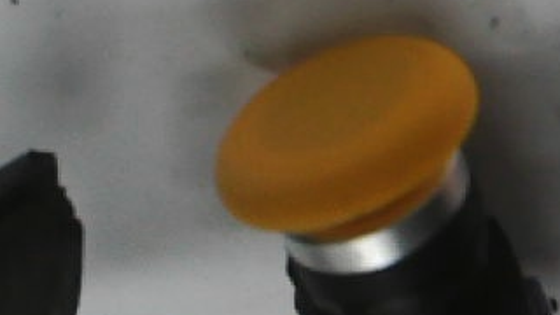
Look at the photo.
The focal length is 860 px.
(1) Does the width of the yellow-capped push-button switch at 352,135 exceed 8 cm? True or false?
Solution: False.
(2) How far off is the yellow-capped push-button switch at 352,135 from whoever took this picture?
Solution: It's about 4.4 in away.
